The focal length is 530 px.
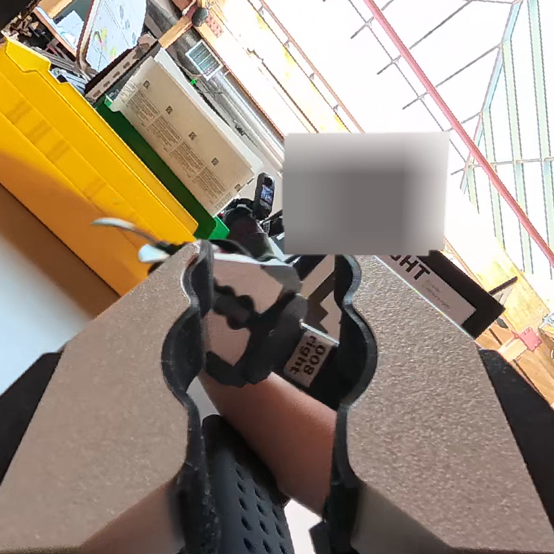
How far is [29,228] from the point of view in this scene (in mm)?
494

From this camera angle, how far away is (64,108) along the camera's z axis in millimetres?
496

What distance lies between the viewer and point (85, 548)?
6.3cm

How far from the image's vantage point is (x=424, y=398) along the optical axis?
8.3 cm

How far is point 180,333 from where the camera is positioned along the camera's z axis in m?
0.099

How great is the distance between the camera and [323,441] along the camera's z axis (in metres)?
0.440

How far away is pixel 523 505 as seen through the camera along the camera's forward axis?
67 mm
